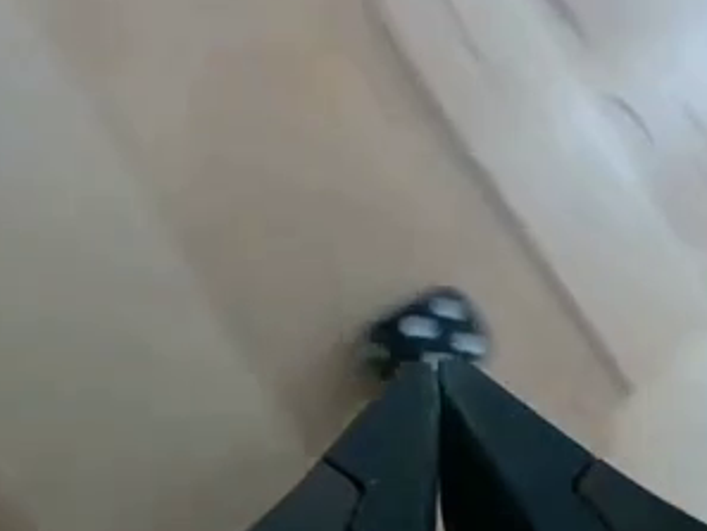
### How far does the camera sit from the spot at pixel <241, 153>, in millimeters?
The spot at pixel <241, 153> sits about 127 millimeters away.

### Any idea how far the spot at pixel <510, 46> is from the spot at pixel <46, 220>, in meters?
About 0.092 meters apart.

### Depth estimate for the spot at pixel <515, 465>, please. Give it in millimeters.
Estimated at 74 millimeters.

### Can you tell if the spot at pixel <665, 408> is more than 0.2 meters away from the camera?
nope

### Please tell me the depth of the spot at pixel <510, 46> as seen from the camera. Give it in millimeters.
I'd estimate 151 millimeters.

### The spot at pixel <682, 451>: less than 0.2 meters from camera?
yep

